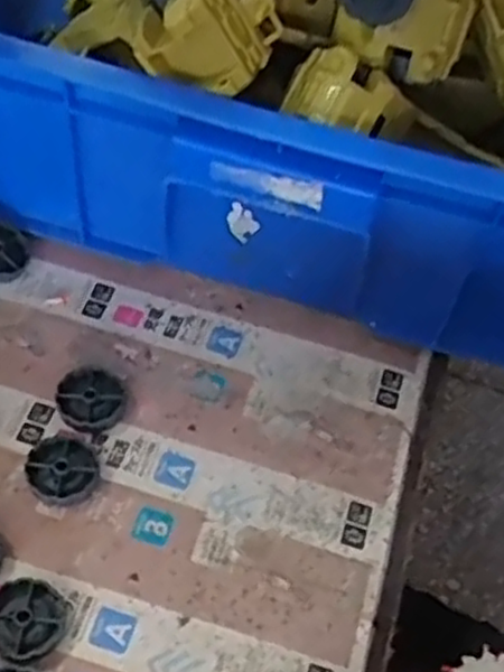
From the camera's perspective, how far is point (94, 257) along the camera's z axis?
0.530 m

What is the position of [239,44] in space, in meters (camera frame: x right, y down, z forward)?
(-0.006, -0.141, 0.416)

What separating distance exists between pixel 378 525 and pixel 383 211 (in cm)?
17.0

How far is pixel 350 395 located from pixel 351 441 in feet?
0.100

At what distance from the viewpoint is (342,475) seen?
0.459 meters

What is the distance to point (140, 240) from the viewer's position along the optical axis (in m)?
0.516

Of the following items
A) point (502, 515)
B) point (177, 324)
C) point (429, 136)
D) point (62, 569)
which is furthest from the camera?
point (502, 515)

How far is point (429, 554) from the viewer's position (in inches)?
45.49

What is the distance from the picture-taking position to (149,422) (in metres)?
0.466

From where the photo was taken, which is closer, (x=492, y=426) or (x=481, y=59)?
(x=481, y=59)

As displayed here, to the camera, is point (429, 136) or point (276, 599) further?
point (429, 136)

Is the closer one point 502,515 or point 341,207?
point 341,207

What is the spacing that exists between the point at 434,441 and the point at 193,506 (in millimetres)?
856

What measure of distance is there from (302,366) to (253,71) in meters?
0.171

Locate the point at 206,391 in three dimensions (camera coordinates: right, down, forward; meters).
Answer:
(-0.027, 0.034, 0.484)

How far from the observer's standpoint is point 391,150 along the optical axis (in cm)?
40.6

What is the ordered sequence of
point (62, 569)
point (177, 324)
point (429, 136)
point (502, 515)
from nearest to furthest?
point (62, 569) < point (429, 136) < point (177, 324) < point (502, 515)

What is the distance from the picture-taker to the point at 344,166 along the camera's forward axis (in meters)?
0.411

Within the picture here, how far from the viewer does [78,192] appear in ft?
1.625

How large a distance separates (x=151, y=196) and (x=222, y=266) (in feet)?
0.212

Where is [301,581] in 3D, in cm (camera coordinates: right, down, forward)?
(2.6, 13.0, 41.8)

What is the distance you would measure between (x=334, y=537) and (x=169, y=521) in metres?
0.090

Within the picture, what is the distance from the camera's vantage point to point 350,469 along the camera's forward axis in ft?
1.516
